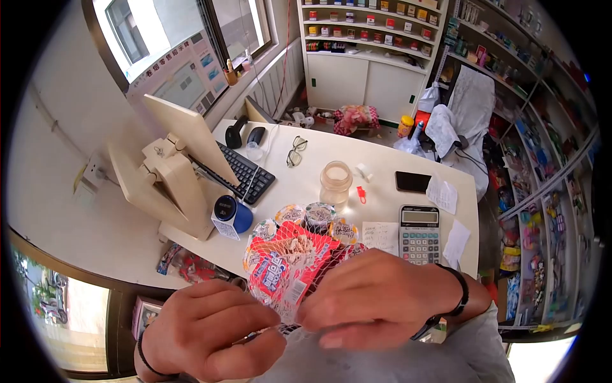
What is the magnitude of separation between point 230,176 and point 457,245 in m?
0.732

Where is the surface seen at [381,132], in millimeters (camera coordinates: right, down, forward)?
(880, -771, 2145)

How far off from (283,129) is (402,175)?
507 mm

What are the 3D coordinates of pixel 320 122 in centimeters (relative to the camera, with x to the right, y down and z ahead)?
(13.9, -83.6, 209.0)

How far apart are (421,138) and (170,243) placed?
7.699ft

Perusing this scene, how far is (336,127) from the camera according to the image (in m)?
1.906

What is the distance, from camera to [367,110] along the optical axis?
1.826 m

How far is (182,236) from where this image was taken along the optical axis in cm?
56.2

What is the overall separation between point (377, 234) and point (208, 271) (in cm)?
104.8

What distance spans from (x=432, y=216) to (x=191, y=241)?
2.629 ft

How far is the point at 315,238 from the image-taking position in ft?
0.865

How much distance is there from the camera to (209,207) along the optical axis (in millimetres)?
547

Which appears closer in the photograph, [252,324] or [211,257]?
[252,324]

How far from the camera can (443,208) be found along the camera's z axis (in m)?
0.587

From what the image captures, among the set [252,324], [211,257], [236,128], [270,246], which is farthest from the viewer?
[236,128]

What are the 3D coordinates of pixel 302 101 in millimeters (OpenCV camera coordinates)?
(-64, -1091, 2070)

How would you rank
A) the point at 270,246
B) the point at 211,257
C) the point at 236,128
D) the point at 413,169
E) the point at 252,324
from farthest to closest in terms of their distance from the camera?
the point at 236,128 → the point at 413,169 → the point at 211,257 → the point at 270,246 → the point at 252,324

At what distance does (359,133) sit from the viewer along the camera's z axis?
2025 millimetres

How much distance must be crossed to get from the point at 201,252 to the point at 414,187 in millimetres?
773

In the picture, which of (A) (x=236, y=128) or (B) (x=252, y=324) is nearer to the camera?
(B) (x=252, y=324)

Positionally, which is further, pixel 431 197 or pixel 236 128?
pixel 236 128

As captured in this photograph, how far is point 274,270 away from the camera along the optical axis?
25.4cm

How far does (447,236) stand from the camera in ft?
1.766
